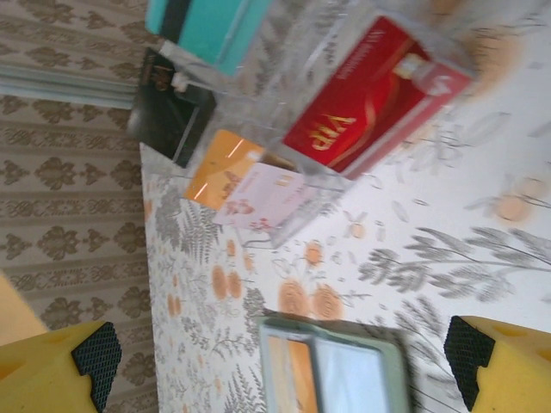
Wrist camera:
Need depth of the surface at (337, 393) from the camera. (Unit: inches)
8.6 inches.
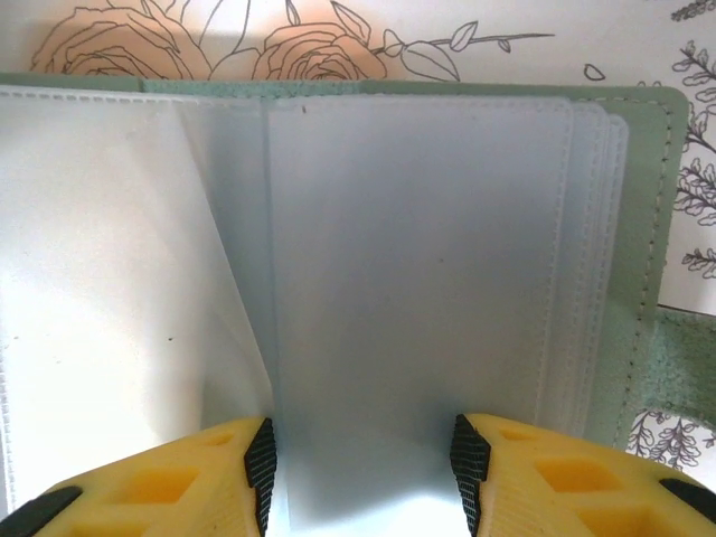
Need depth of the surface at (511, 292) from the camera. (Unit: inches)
3.1 inches.
